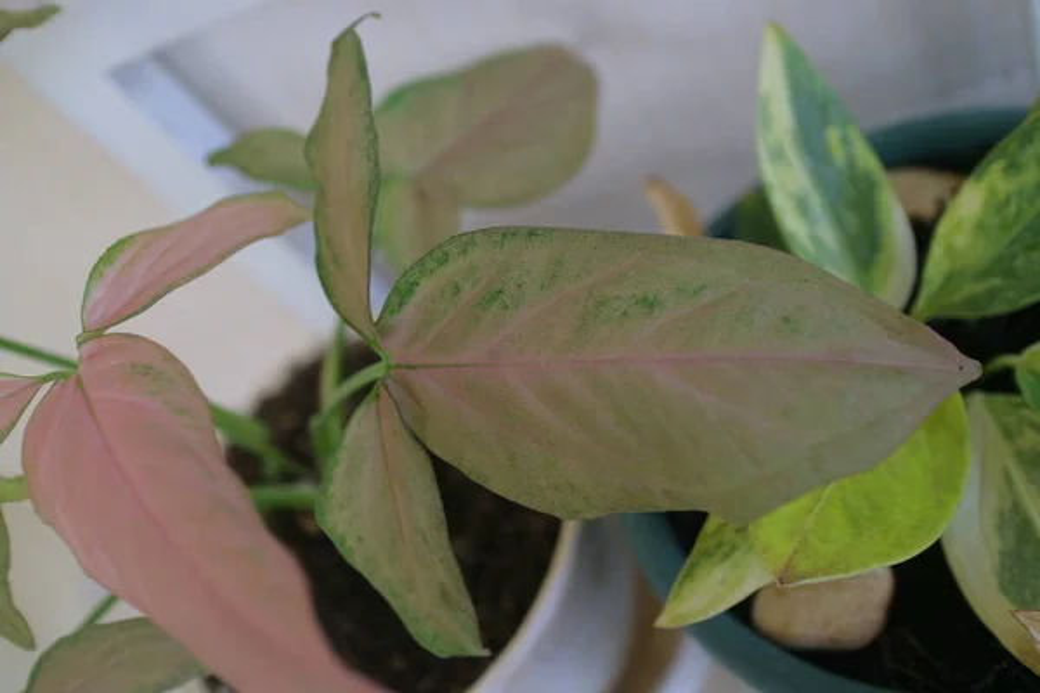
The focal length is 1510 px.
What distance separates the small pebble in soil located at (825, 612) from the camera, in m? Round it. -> 0.33 meters.
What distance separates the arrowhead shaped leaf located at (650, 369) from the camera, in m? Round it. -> 0.25 meters.
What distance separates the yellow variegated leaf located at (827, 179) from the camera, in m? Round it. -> 0.34 meters.
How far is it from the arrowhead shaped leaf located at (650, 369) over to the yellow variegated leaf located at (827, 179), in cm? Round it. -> 11 centimeters.
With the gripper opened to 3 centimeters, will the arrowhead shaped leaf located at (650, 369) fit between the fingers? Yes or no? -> No.
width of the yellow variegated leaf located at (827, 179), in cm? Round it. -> 3 centimeters.
